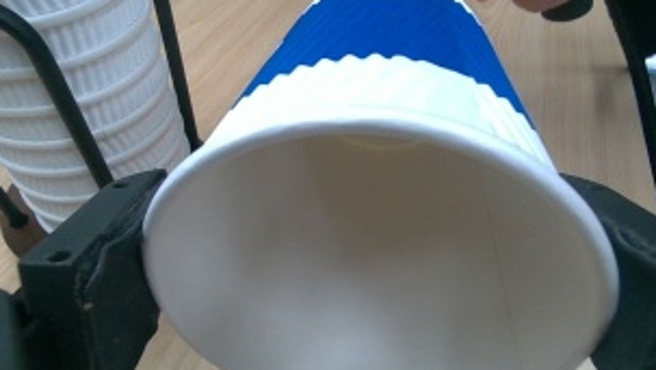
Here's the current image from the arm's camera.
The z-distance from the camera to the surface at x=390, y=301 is ninety-eight millimetres.
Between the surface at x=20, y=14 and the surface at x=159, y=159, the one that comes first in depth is the surface at x=20, y=14.
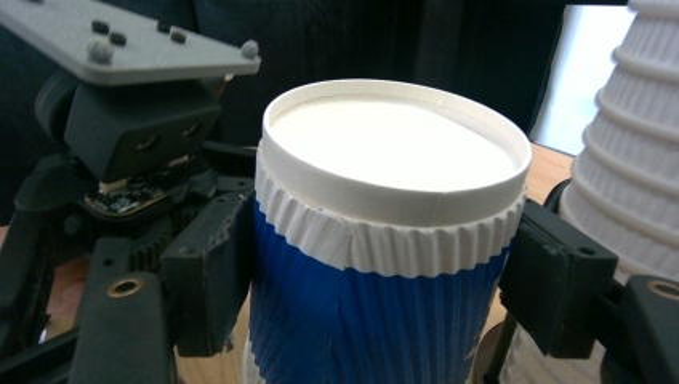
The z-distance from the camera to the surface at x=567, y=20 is one thousand four hundred seventy-nine millimetres.
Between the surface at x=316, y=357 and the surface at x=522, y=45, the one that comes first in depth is the surface at x=316, y=357.
